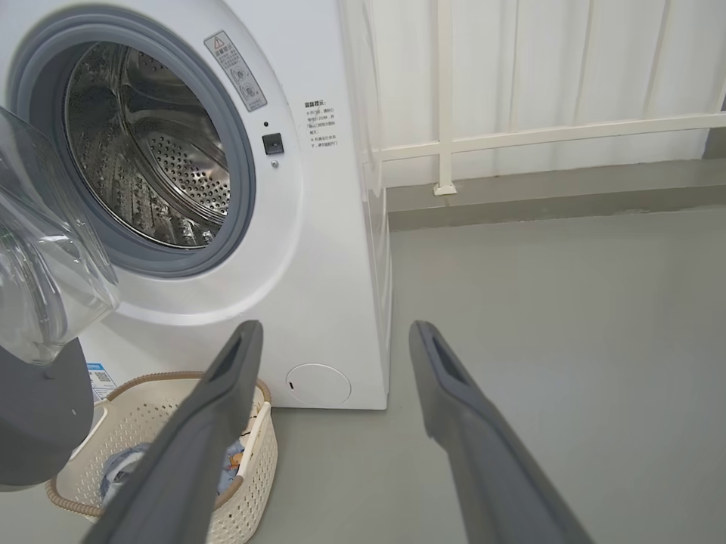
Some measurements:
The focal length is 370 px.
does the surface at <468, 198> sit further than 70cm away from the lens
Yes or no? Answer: yes
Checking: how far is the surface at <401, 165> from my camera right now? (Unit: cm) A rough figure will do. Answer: 123cm
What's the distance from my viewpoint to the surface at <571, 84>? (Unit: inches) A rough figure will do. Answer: 42in
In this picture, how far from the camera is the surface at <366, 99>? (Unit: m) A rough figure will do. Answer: 0.47m
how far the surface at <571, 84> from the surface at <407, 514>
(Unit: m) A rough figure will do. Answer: 1.12m
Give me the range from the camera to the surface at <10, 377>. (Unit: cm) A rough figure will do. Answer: 21cm
